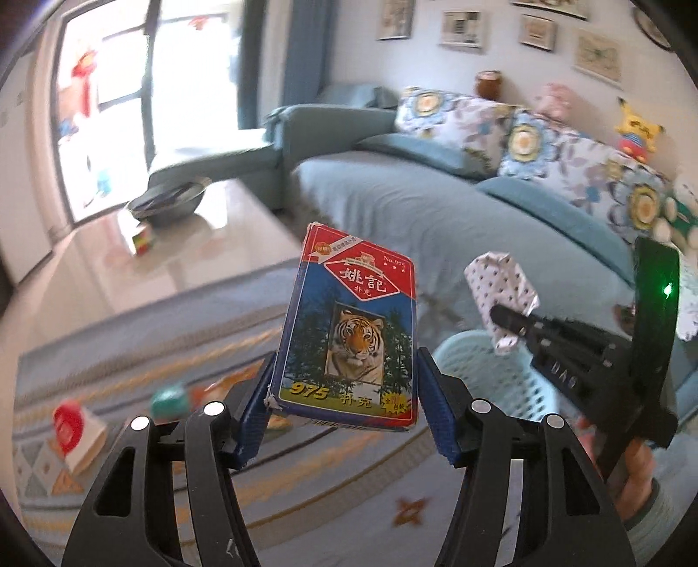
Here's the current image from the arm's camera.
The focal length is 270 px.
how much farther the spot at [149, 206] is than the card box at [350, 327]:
462 millimeters
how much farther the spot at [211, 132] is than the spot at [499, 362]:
1500 millimeters
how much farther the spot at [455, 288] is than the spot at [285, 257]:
147 millimeters
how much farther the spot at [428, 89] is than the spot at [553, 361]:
978 millimeters
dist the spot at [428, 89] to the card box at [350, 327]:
1518 millimeters
